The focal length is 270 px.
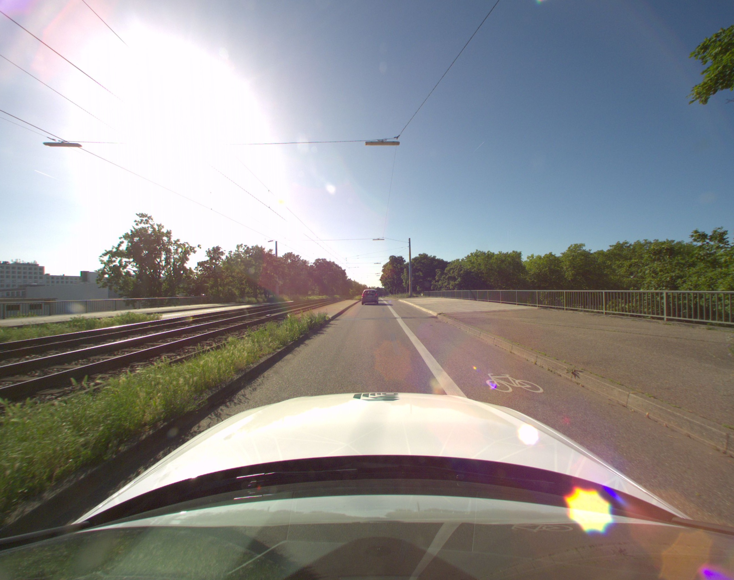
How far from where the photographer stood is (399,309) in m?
19.4

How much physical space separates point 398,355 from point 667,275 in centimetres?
1025

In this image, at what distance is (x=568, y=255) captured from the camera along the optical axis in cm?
5959

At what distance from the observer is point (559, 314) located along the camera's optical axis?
11800 mm

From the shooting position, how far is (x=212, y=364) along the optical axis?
470 centimetres

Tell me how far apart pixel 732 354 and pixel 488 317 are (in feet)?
25.3

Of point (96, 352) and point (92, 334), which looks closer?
point (96, 352)

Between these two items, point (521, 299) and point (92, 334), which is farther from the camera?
point (521, 299)

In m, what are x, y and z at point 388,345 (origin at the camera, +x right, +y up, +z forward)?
(0.45, -1.52, 7.46)

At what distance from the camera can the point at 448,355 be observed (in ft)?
20.8

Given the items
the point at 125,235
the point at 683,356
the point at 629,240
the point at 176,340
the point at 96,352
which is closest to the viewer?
the point at 683,356

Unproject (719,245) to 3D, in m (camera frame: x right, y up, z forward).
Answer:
(11.96, 1.45, 9.47)

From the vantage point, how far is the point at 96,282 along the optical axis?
170 ft

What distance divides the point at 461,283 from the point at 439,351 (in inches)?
1421

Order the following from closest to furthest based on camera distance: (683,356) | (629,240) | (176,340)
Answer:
1. (683,356)
2. (176,340)
3. (629,240)

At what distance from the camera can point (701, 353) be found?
485 centimetres

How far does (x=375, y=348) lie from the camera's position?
7.02 meters

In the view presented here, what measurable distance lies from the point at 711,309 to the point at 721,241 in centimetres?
317

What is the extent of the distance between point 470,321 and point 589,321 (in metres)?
3.85

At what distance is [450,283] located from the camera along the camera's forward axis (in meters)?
44.6

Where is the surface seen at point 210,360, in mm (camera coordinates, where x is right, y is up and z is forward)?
(-2801, -1229, 4770)

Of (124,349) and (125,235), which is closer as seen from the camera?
(124,349)

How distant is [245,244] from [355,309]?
99.9 ft
